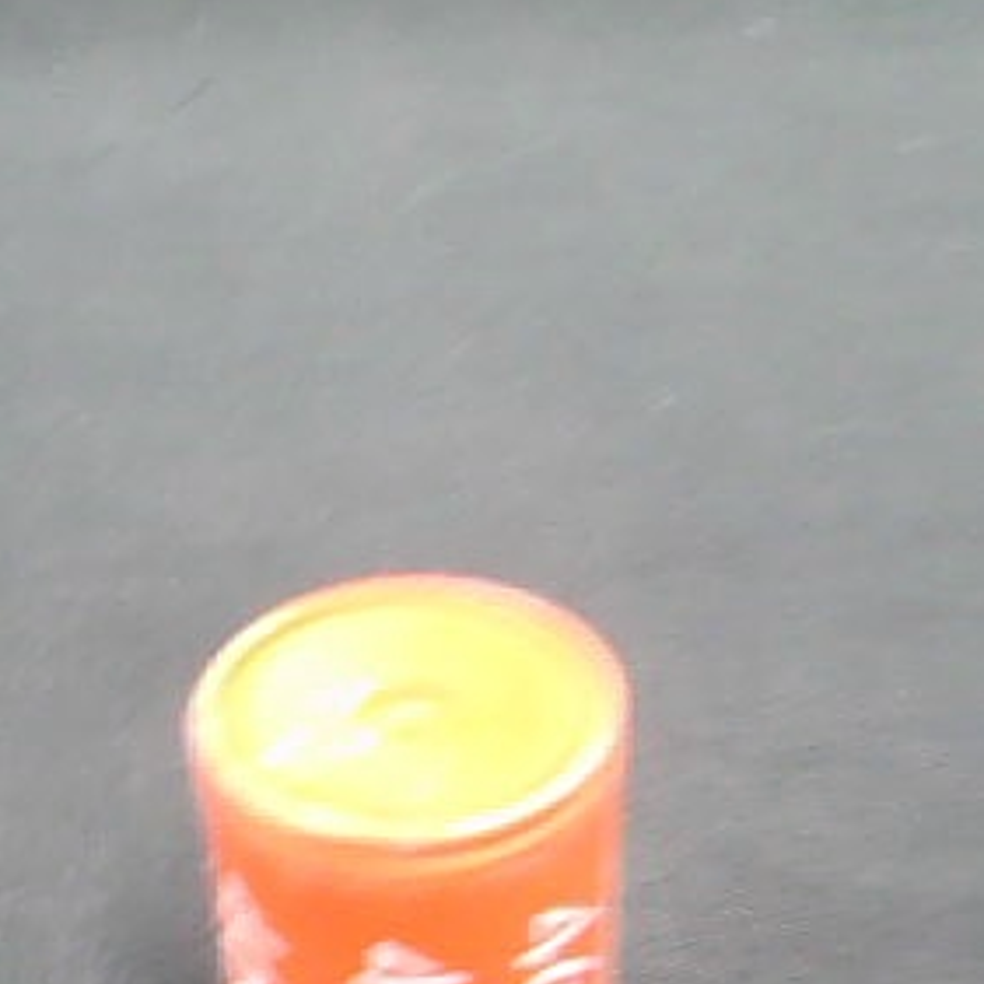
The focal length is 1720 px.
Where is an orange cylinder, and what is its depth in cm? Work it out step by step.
Position in the image: (407, 740)
Endpoints: (218, 935), (614, 954)
Apparent span = √((614 - 218)² + (954 - 935)²) = 396 px
Actual span ≈ 4.4 cm
Distance from the camera = focal length · actual span / apparent span = 1720 · 4.4 / 396 = 19.1 cm
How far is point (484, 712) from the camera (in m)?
0.180
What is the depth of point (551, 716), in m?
0.179
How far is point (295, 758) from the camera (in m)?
0.176
